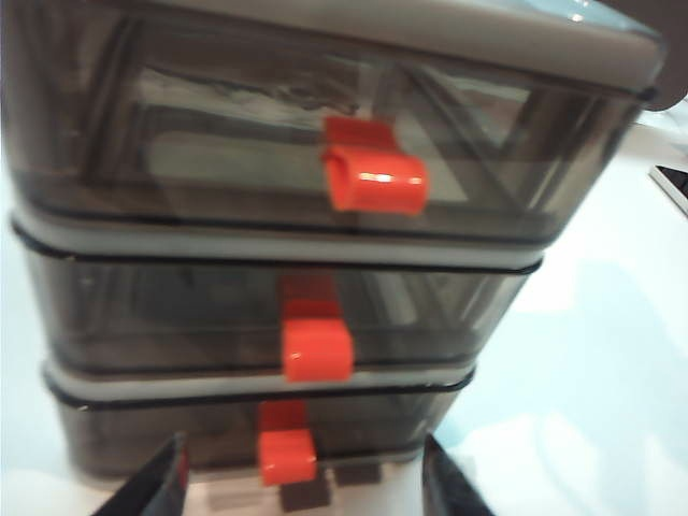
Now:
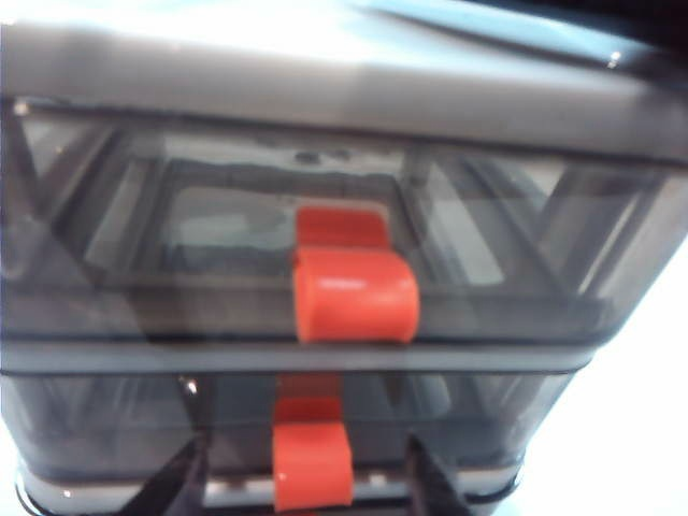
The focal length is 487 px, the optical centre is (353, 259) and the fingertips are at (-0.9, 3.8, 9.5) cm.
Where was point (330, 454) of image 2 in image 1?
[334, 337]
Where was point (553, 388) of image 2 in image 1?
[510, 289]
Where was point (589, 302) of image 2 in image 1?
[538, 215]
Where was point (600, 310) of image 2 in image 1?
[546, 220]
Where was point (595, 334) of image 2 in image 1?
[543, 238]
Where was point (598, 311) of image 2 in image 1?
[545, 220]
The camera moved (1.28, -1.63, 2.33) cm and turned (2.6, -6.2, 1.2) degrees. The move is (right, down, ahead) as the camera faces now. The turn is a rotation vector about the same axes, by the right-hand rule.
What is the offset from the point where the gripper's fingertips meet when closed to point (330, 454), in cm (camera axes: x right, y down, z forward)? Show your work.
Match in image 1: (334, 337)
Lens distortion: small
Corrected for the turn = (334, 337) rotated by (-2.6, 6.2, -1.2) degrees = (389, 360)
Parallax in y = 360 - 454 = -94 px
Pixels from centre = 360 - 259 = 101 px
Depth = (focal length * move down - pixels from centre * move ahead) / parallax = (487 * (-1.63) - 101 * 2.33) / (-94) = (-793.81 - 235.33) / (-94) = -1029.14 / (-94) = 10.9 cm
Right of the camera = (x - centre x) * depth / focal length = (330 - 353) * 10.9 / 487 = -0.5 cm
Down from the camera = (y - centre y) * depth / focal length = (454 - 259) * 10.9 / 487 = 4.4 cm
Offset = (right, down, depth) - fingertips = (-0.5, 4.4, 10.9) - (-0.9, 3.8, 9.5) = (0.4, 0.6, 1.4) cm
Would closing now pinch that exact spot? maybe
